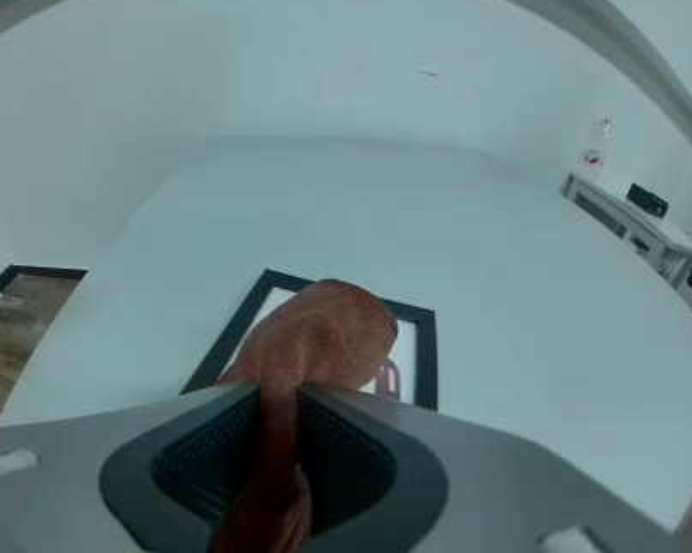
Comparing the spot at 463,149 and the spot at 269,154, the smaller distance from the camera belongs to the spot at 269,154.
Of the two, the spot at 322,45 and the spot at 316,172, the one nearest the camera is the spot at 316,172.
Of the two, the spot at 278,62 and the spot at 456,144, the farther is the spot at 456,144.
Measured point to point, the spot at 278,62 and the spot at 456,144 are 65.5 cm apart.
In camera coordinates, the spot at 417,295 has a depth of 24.1 cm.
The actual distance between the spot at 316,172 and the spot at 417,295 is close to 32.2 cm.
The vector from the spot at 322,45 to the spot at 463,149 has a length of 55.9 cm.
